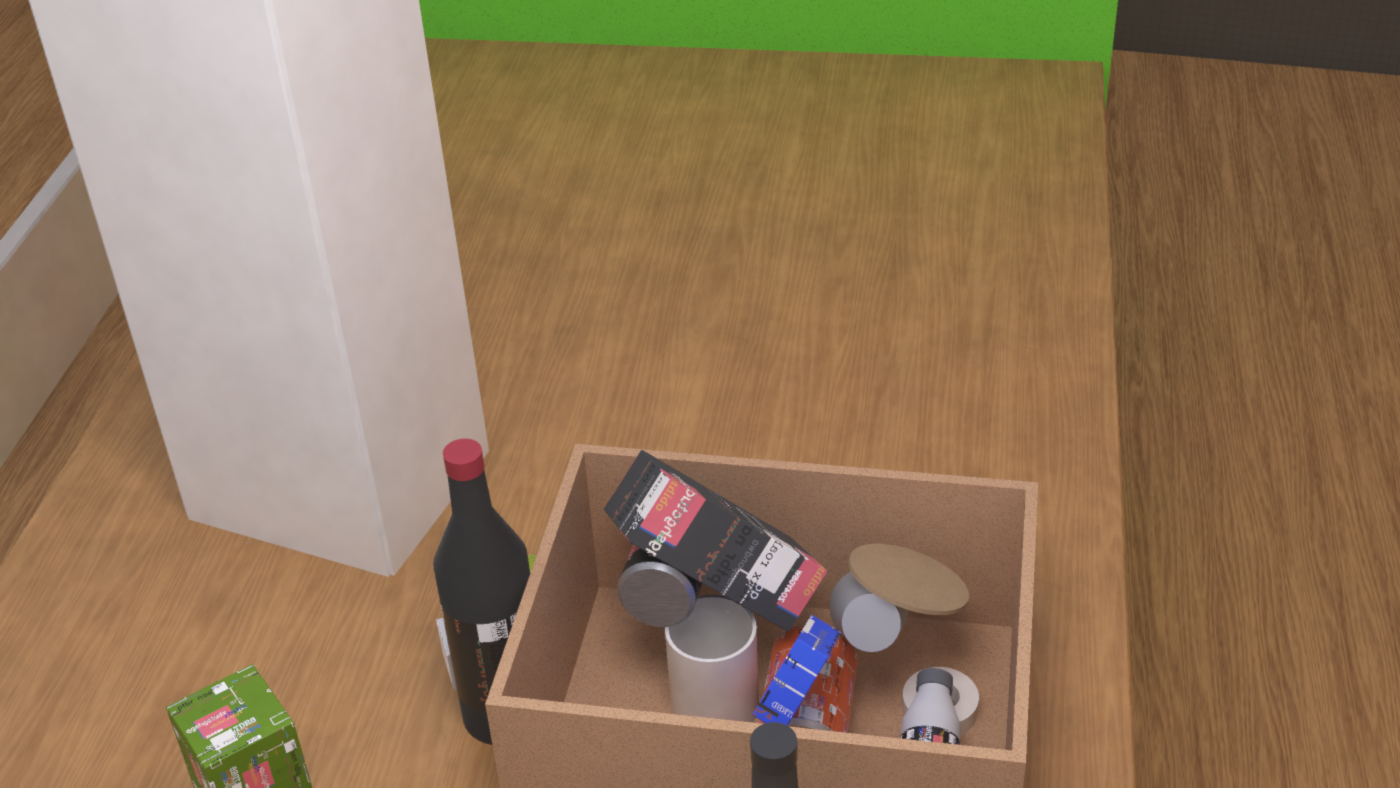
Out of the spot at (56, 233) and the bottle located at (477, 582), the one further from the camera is the spot at (56, 233).
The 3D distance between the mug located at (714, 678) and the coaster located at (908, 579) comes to 0.18 meters.
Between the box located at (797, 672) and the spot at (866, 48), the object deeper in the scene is the spot at (866, 48).
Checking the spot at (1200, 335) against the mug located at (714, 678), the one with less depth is the mug located at (714, 678).
